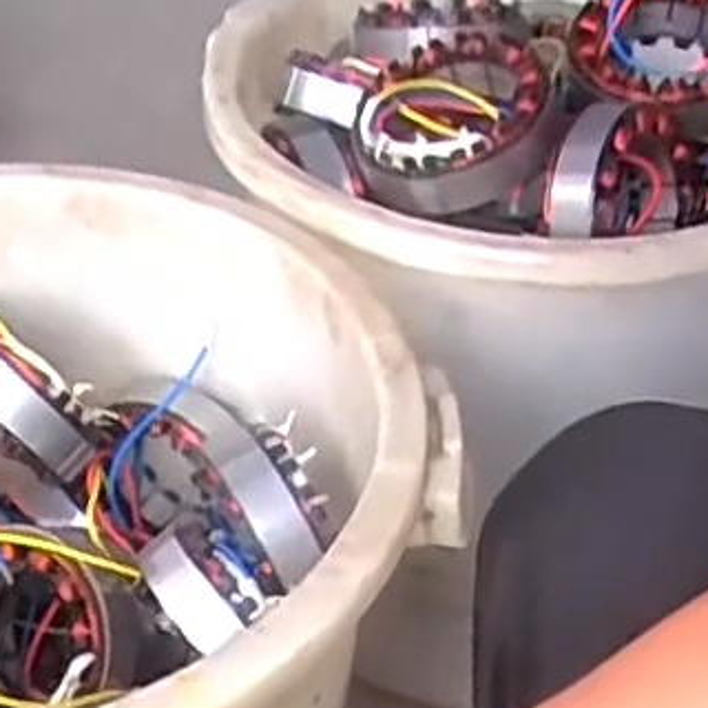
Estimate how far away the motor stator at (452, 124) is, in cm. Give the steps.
Edge pixels: (352, 130), (556, 129)
Real span ≈ 11.7 cm
Apparent span = √((556 − 352)² + (130 − 129)²) = 204 px
Focal length ≈ 1270 px
Depth = focal length × real span ÷ apparent span = 1270 × 11.7 ÷ 204 = 72.8 cm
